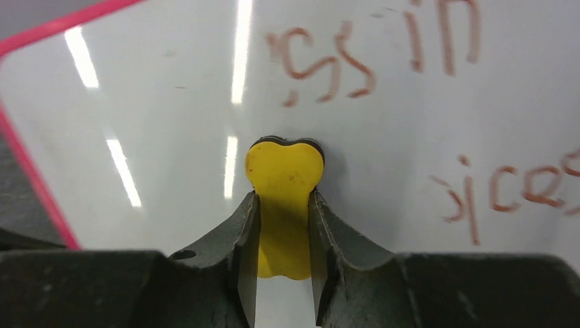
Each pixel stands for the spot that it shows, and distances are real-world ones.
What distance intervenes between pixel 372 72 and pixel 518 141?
0.08m

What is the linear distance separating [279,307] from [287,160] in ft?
0.33

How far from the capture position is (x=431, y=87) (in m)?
0.14

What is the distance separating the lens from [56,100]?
143 mm

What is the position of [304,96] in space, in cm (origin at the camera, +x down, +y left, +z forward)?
(-3.3, -0.7, 14.2)

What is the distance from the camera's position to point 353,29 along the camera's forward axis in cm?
13.6

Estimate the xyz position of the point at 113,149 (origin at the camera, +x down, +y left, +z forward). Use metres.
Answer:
(-0.008, 0.088, 0.148)

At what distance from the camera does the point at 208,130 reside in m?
0.15

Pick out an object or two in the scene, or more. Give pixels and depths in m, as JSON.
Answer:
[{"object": "yellow eraser", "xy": [284, 167], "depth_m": 0.137}]

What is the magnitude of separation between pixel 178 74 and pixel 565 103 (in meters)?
0.19

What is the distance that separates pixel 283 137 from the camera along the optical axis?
5.77 inches

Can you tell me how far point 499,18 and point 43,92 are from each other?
0.720 ft

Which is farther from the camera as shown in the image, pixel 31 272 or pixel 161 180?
pixel 161 180

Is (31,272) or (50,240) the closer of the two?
(31,272)

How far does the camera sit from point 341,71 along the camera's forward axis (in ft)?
0.46

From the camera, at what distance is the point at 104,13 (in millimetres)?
138

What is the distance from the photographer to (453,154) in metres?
0.15
